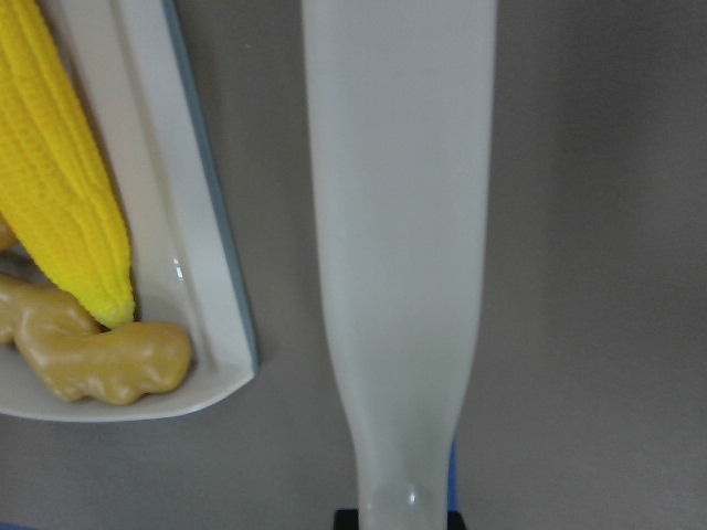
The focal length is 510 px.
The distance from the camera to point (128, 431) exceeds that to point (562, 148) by 4.7in.
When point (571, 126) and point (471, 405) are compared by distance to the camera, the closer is point (571, 126).
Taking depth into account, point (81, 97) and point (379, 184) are 8.0in apart.
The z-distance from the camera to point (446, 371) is 4.7in.
